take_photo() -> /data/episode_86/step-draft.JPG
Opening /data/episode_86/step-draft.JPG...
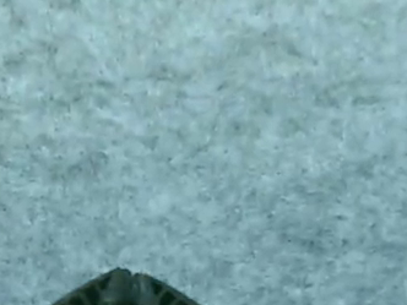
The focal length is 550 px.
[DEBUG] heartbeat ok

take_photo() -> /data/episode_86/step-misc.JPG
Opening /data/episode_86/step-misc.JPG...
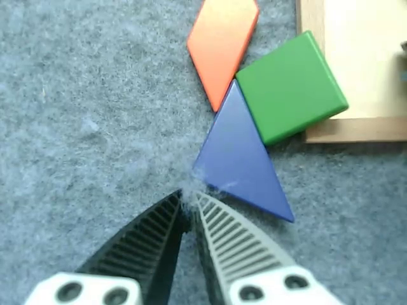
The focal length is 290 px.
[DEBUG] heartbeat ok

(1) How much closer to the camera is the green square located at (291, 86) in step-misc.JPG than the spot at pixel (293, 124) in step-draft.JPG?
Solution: 47 millimeters
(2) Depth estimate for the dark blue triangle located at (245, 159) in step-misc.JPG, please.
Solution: About 120 millimeters
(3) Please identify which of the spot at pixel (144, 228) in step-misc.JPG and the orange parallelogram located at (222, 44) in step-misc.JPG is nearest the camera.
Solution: The spot at pixel (144, 228) in step-misc.JPG
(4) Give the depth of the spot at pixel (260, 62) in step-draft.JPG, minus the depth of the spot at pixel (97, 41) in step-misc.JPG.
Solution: 30 millimeters
